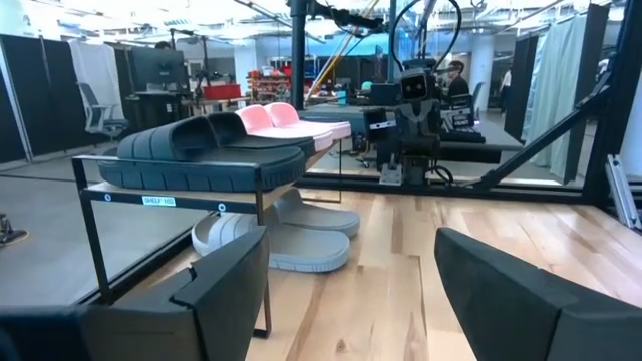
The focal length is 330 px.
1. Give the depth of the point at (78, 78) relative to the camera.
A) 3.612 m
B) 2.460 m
A
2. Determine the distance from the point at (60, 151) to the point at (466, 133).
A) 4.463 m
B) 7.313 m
A
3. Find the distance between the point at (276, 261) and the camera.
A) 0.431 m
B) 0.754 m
A
